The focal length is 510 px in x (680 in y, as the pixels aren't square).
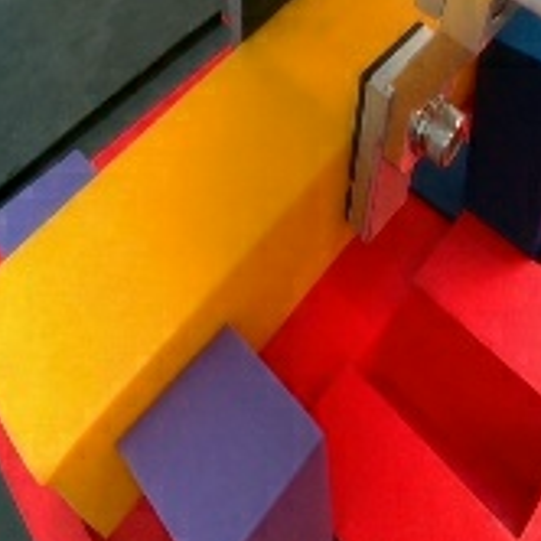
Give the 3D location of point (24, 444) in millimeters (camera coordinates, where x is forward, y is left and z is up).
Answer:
(91, 43, -23)

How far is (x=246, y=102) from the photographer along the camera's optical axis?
0.12 m

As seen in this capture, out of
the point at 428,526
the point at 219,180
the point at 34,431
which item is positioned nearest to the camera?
the point at 34,431

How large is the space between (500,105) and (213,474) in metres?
0.12

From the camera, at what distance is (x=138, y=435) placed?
0.332 feet

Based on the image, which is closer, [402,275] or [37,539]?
[37,539]

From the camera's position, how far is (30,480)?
0.16 meters

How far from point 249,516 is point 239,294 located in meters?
0.03

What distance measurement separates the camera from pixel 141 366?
0.314 feet

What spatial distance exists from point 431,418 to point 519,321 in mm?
52

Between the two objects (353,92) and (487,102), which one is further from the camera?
(487,102)

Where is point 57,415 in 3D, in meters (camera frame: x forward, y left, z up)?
(0.092, 0.038, -0.019)

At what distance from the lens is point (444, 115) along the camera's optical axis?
0.10 metres

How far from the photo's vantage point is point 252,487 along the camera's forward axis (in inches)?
3.78

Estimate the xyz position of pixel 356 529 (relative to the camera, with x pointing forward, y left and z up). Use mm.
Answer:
(145, -25, -55)

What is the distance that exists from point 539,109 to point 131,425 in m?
0.13

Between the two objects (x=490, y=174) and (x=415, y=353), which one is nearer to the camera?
(x=490, y=174)

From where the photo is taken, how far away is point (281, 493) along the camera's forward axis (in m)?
0.10

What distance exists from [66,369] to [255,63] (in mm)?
70

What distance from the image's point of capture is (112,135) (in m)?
0.32

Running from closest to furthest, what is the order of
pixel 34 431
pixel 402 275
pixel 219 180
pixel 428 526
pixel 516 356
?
1. pixel 34 431
2. pixel 219 180
3. pixel 428 526
4. pixel 516 356
5. pixel 402 275

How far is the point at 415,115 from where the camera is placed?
0.11m
